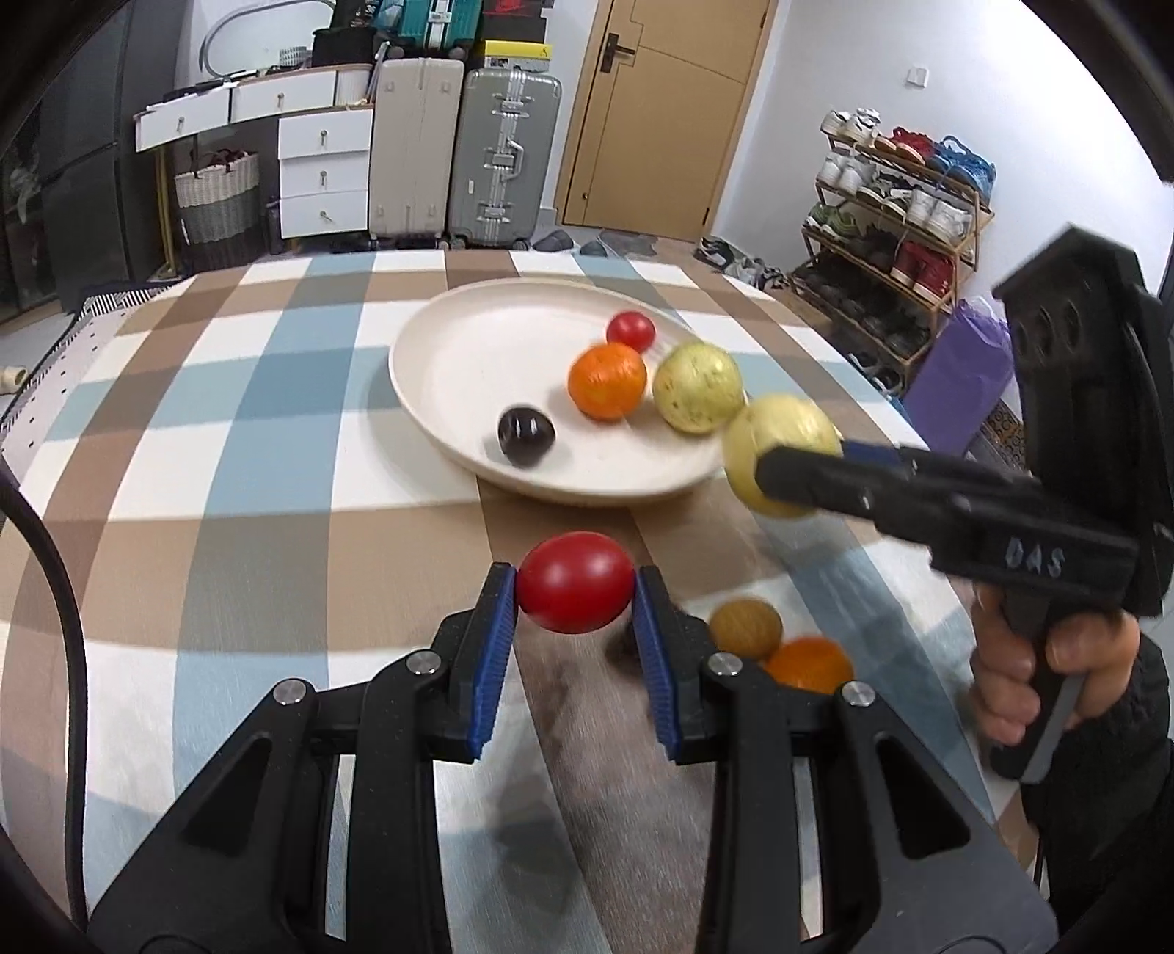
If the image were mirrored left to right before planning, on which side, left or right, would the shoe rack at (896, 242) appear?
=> left
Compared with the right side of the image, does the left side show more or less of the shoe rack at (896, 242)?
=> less
